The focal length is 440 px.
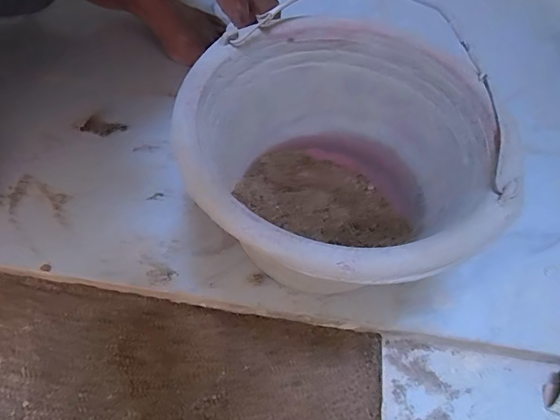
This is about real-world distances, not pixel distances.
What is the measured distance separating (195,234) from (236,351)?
116mm

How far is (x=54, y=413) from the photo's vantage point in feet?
1.200

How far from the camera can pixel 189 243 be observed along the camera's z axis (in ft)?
1.380

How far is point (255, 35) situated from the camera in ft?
1.185

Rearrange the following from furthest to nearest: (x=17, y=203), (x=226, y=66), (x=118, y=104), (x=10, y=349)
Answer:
1. (x=118, y=104)
2. (x=17, y=203)
3. (x=10, y=349)
4. (x=226, y=66)

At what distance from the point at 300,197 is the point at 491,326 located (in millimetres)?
212

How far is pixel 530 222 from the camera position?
0.491 metres

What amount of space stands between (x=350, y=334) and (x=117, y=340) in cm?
22.0

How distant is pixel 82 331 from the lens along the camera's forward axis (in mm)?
405

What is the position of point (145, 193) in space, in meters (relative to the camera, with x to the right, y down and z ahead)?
(-0.141, -0.017, 0.455)

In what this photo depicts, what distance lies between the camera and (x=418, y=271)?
251 millimetres

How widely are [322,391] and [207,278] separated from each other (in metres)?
0.144

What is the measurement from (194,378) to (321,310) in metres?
0.128

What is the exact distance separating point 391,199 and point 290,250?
235mm

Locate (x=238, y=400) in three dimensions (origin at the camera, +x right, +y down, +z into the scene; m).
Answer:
(-0.037, 0.166, 0.385)

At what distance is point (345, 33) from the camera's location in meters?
0.393

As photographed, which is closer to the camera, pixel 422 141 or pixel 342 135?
pixel 422 141

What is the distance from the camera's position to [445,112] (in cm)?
38.3

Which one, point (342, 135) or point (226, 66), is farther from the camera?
point (342, 135)

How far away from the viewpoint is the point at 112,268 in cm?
40.2

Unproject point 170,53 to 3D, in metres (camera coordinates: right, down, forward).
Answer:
(-0.141, -0.202, 0.550)

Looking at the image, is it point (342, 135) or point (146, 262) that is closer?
point (146, 262)

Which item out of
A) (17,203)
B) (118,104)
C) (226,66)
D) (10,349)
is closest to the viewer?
(226,66)
